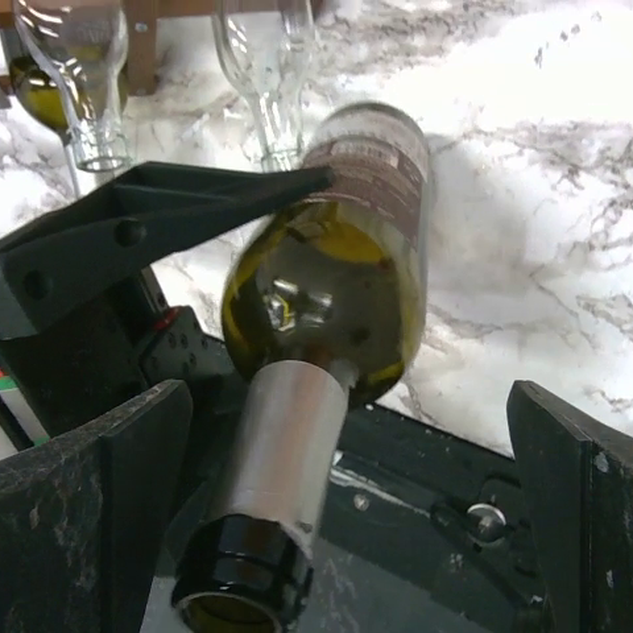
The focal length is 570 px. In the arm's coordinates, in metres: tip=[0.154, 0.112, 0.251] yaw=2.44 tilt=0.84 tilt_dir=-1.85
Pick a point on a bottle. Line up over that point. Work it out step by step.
Bottle: at (323, 309)
Going straight down, the gripper lands at: (524, 304)
Error right in the image ≈ -0.020 m
Error up in the image ≈ 0.018 m
Image right, in the arm's axes = (cos(yaw), sin(yaw)) = (cos(2.44), sin(2.44)) = (-0.764, 0.645)
Image up, in the arm's axes = (-sin(yaw), cos(yaw)) = (-0.645, -0.764)
Move = error right * image right + error up * image up = -0.020 * (-0.764, 0.645) + 0.018 * (-0.645, -0.764) = (0.004, -0.027) m
Target = tip + move = (0.154, 0.112) + (0.004, -0.027) = (0.158, 0.085) m
Distance to move = sqrt(0.004^2 + (-0.027)^2) = 0.027 m
Lined up before moving (within 0.02 m)? 0.027 >= 0.02, so no
